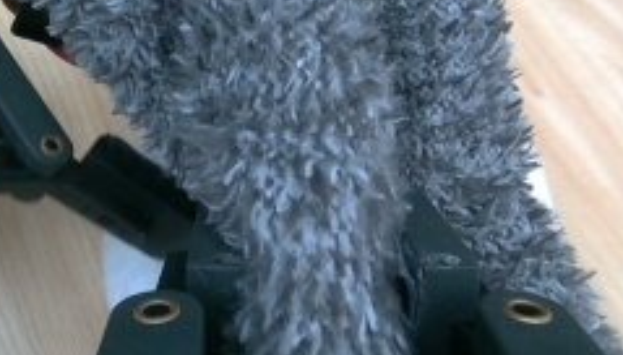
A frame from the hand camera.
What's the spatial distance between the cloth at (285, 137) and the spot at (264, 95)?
0.7 cm
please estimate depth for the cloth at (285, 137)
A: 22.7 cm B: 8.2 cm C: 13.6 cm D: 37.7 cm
B: 8.2 cm
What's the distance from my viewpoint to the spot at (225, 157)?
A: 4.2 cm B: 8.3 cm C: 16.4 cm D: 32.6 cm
B: 8.3 cm
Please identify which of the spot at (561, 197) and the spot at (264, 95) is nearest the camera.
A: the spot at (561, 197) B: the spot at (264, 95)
B: the spot at (264, 95)
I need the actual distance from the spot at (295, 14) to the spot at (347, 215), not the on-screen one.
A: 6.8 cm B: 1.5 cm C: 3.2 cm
C: 3.2 cm
